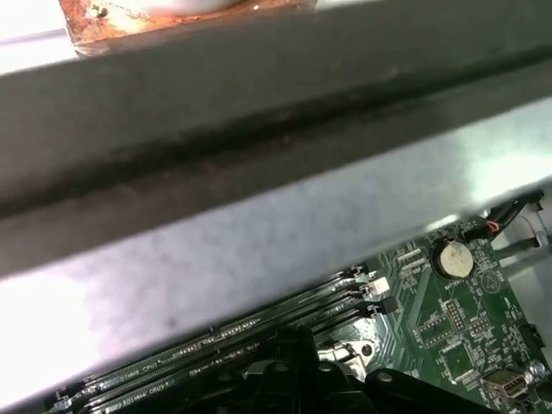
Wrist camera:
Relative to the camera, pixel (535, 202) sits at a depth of 227 millimeters.
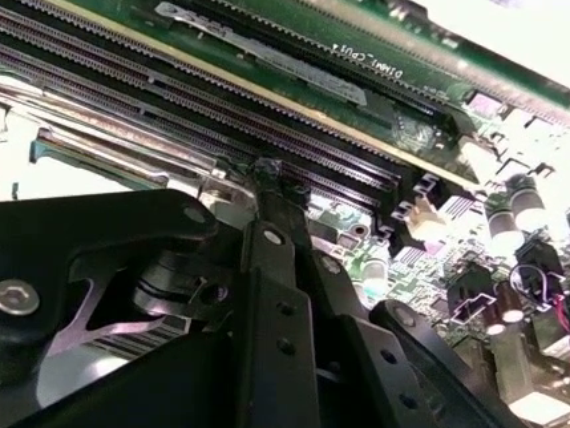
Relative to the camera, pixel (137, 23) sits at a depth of 98 millimeters.
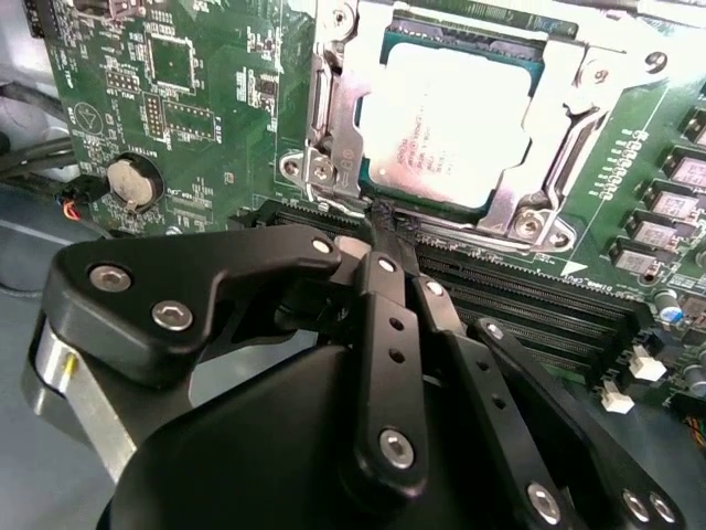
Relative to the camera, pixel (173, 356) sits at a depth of 67 millimeters.
